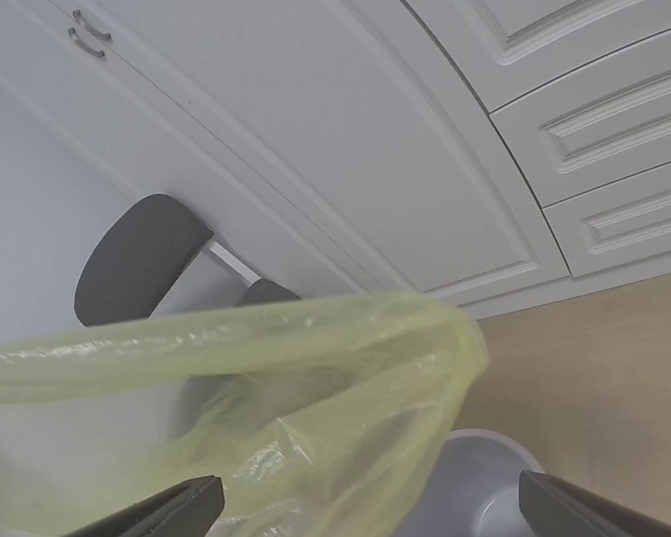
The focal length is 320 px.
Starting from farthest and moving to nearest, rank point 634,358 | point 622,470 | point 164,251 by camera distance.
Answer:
1. point 164,251
2. point 634,358
3. point 622,470

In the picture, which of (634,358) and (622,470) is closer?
(622,470)

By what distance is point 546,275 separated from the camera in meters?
0.568

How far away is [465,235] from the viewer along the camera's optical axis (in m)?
0.577

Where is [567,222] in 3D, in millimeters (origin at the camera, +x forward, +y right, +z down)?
(468, 390, -91)

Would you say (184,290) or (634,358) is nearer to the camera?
(634,358)

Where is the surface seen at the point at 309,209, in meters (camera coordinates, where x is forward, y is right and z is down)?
(0.666, -0.054, -0.122)

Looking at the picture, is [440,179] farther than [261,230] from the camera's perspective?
No

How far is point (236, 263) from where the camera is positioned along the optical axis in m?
0.820

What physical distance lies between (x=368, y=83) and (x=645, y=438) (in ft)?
2.245

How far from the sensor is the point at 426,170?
1.676 ft

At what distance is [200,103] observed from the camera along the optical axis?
54.6cm

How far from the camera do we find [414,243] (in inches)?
25.19

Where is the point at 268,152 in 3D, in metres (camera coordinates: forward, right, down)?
(0.589, -0.124, -0.215)

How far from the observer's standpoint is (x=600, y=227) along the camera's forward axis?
0.444 meters

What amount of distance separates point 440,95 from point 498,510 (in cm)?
66.8

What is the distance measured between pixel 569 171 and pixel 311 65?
16.16 inches

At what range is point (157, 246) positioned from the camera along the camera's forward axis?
2.408 feet

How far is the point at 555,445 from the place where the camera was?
1.396 ft

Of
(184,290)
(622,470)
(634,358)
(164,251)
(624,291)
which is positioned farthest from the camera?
(184,290)

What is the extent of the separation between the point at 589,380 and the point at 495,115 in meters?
0.479

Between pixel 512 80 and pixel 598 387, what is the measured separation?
1.691ft

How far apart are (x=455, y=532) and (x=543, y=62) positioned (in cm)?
70.6
